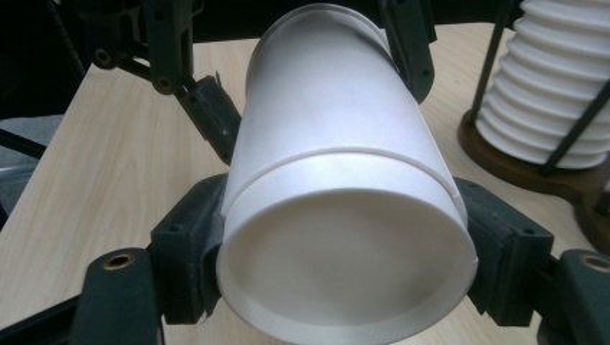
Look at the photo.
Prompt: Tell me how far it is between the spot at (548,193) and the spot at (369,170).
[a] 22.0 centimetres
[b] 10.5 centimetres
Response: [a]

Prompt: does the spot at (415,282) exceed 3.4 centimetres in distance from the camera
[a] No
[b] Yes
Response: [b]

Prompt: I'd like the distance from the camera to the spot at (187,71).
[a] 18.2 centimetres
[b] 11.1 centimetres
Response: [b]

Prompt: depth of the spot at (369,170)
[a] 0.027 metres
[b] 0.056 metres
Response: [b]

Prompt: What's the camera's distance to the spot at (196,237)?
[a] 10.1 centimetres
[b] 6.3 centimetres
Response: [b]

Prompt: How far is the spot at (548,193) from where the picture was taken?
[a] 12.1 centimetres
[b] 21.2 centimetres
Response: [b]

